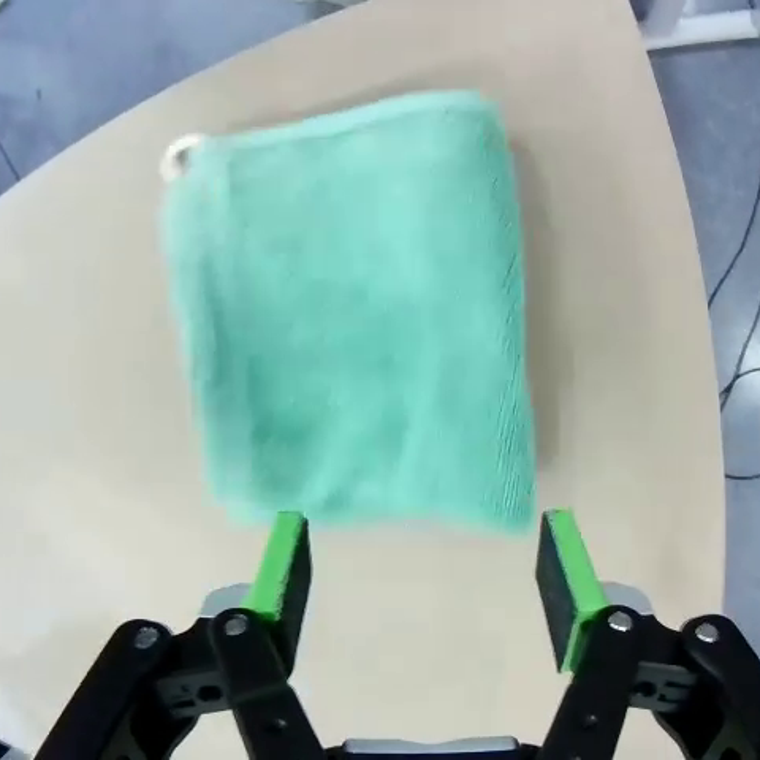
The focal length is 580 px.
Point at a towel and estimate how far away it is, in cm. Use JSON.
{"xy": [357, 301], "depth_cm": 22.7}
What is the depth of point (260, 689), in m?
0.08
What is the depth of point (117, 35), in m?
1.18
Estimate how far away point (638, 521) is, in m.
0.26
